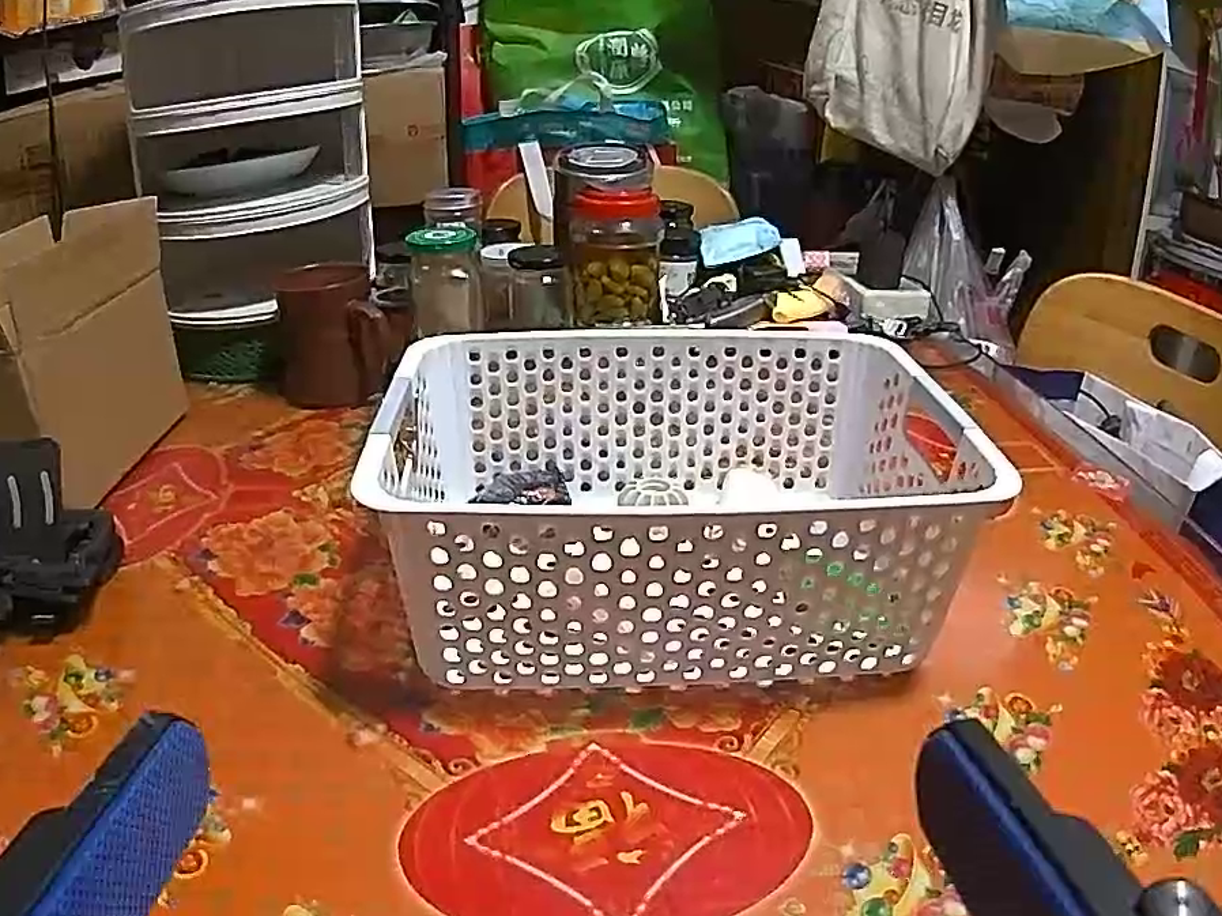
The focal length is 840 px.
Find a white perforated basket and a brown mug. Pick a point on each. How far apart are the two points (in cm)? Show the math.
White perforated basket: pixel (838, 580), depth ~ 36.3 cm
Brown mug: pixel (331, 353), depth ~ 69.8 cm
Difference across the image ~ 35.7 cm
Depth difference = 69.8 - 36.3 = 33.5 cm
Distance = sqrt(difference across the image**2 + depth difference**2) = sqrt(35.7**2 + 33.5**2) = 49.0 cm
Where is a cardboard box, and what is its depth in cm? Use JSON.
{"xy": [37, 334], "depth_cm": 47.3}
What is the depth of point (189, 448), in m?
0.660
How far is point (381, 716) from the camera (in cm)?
40.9
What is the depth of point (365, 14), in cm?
98.6
